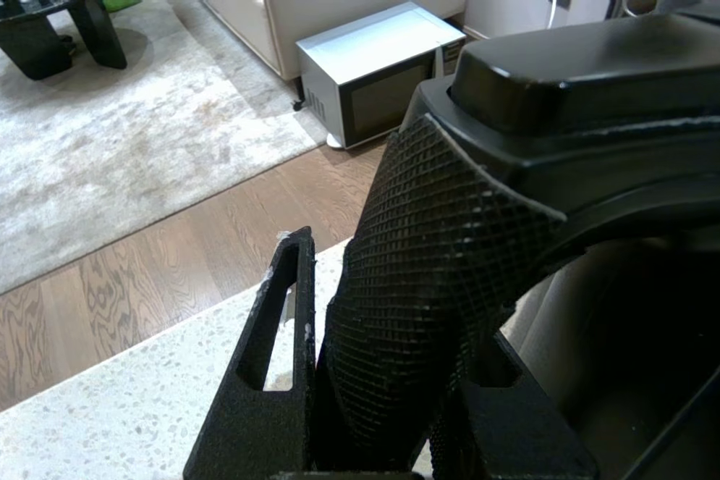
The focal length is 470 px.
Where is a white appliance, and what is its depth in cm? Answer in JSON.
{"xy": [367, 60], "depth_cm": 152.8}
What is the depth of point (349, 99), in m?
1.529
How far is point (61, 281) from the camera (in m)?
1.546
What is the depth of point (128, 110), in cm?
214.5
